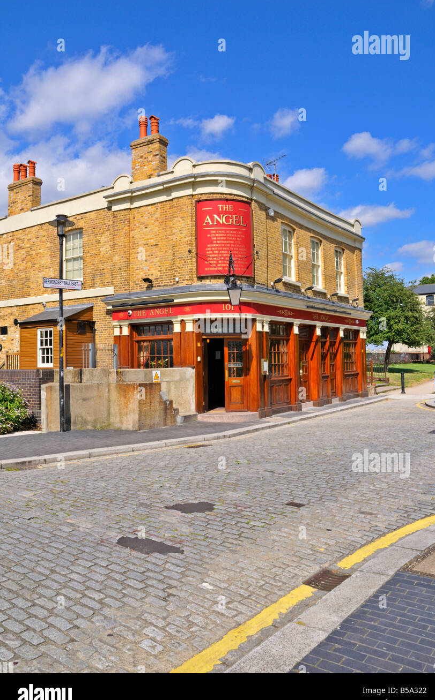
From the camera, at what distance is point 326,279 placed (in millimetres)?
22368

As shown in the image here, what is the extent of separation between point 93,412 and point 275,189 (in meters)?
10.4

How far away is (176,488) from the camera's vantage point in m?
7.41

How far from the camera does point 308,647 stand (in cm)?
314

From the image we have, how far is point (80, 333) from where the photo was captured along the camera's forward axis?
1933 centimetres

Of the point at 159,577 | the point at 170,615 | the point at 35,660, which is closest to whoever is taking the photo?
the point at 35,660

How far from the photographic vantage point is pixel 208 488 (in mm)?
7392

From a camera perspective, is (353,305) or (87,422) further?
(353,305)

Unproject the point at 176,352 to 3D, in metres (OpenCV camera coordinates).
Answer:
(-1.38, 0.09, 16.61)

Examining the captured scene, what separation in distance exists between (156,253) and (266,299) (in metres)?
4.22

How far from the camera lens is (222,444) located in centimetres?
1189

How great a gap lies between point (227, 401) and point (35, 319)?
8.93 m

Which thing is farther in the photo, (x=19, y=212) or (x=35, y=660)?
(x=19, y=212)

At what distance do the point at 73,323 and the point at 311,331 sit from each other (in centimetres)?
987

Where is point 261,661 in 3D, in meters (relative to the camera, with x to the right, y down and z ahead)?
(0.27, 1.91, 3.01)

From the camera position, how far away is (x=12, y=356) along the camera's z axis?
72.4 ft

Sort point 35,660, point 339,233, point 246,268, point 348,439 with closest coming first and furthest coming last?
point 35,660
point 348,439
point 246,268
point 339,233

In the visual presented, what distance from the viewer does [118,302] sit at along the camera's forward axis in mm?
18253

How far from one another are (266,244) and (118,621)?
50.8ft

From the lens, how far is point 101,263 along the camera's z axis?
19478 mm

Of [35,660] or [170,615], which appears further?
[170,615]

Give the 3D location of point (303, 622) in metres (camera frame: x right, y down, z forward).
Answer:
(0.61, 1.94, 3.49)

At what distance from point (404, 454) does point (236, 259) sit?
8841 mm
